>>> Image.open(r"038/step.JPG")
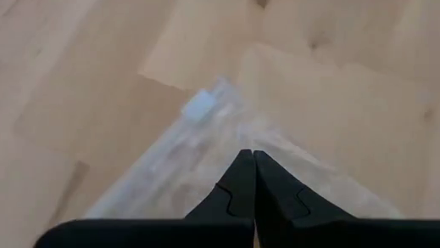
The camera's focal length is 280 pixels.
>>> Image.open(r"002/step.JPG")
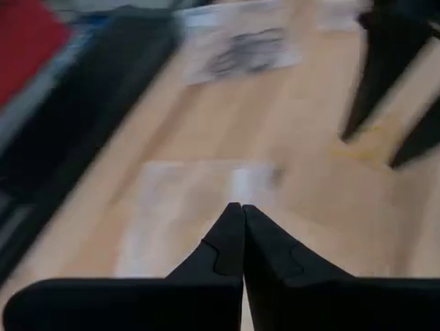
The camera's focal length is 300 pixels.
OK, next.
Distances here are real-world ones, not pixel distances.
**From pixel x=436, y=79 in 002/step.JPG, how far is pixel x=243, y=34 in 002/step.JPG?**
25.7 centimetres

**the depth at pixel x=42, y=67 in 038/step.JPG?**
14.0 centimetres

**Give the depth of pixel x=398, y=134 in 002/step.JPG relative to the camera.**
31.6 centimetres

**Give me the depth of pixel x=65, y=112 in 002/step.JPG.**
66.8 centimetres

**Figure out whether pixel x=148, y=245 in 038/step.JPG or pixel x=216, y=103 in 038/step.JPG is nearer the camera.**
pixel x=148, y=245 in 038/step.JPG

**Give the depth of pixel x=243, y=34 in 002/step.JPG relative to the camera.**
44.9 centimetres

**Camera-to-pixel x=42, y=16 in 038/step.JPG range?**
15.2 centimetres

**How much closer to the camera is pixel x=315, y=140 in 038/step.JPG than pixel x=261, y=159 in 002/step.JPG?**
21.7 centimetres

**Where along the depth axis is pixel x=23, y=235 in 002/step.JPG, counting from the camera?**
32.7 centimetres

